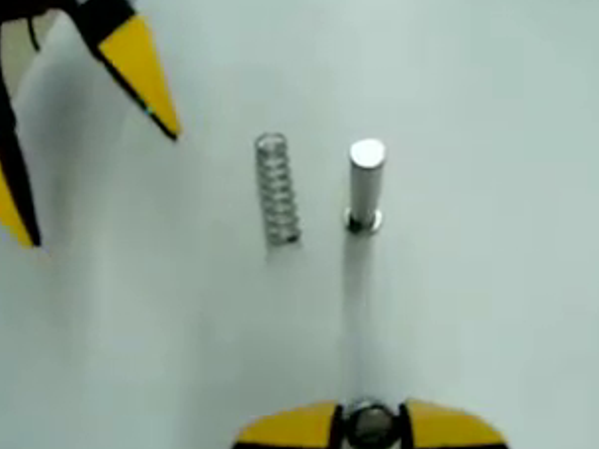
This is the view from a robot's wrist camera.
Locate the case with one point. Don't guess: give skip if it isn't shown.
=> skip
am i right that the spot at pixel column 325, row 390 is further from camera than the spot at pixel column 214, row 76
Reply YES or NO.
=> NO
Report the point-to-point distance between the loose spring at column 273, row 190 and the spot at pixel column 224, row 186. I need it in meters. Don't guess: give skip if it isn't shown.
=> Approximately 0.027 meters.
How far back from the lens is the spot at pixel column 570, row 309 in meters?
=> Its depth is about 0.157 meters.
